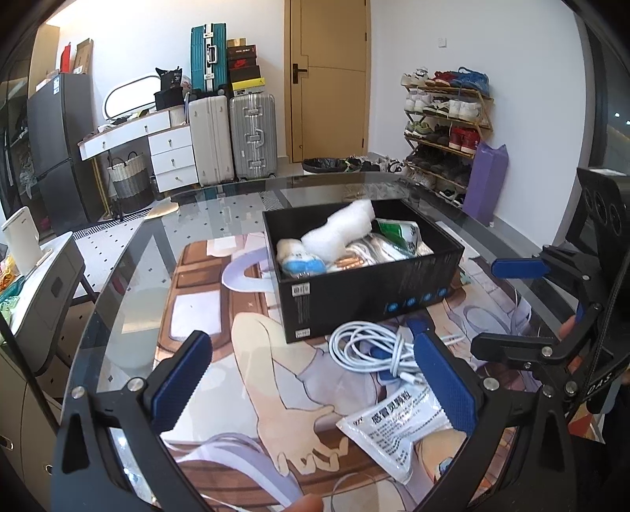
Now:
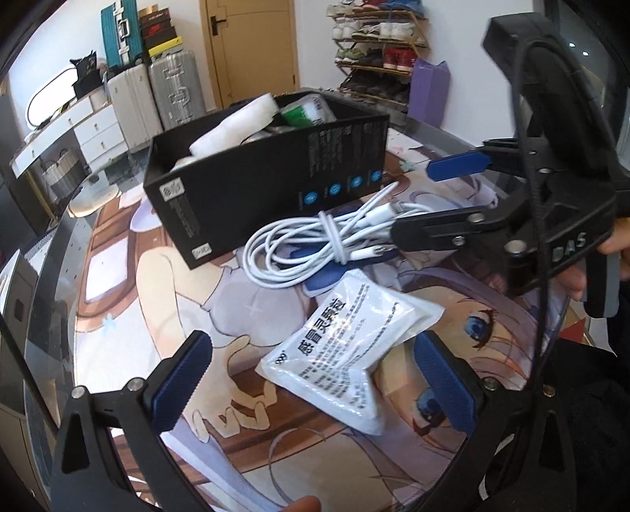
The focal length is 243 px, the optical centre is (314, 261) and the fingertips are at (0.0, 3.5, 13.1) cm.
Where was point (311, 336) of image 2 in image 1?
[382, 412]
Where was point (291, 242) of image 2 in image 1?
[373, 341]
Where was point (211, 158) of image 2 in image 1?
[336, 274]
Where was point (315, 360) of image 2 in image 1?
[380, 428]
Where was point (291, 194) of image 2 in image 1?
[380, 303]
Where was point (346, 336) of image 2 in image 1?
[405, 417]
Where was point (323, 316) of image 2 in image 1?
[394, 401]
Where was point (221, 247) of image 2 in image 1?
[316, 332]
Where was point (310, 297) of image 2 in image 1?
[382, 385]
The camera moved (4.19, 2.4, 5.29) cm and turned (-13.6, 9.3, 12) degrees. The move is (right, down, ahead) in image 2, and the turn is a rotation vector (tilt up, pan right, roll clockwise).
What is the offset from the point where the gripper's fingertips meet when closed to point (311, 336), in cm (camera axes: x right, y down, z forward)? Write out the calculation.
In image 1: (382, 412)
Lens distortion: too large to triangulate
Depth ≈ 11.9 cm
Right of the camera = (x − centre x) × depth ÷ focal length = (311 − 314) × 11.9 ÷ 243 = -0.1 cm
Down from the camera = (y − centre y) × depth ÷ focal length = (336 − 261) × 11.9 ÷ 243 = 3.7 cm
From the fingertips = (right, down, depth) − fingertips = (-0.1, 3.7, 11.9) − (0.0, 3.5, 13.1) = (-0.1, 0.2, -1.2) cm
Between the fingers? yes
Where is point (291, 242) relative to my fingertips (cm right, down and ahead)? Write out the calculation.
In image 1: (373, 341)
Lens distortion: too large to triangulate
Depth ≈ 15.9 cm
Right of the camera = (x − centre x) × depth ÷ focal length = (291 − 314) × 15.9 ÷ 243 = -1.5 cm
Down from the camera = (y − centre y) × depth ÷ focal length = (242 − 261) × 15.9 ÷ 243 = -1.2 cm
From the fingertips = (right, down, depth) − fingertips = (-1.5, -1.2, 15.9) − (0.0, 3.5, 13.1) = (-1.5, -4.7, 2.8) cm
Between the fingers? no
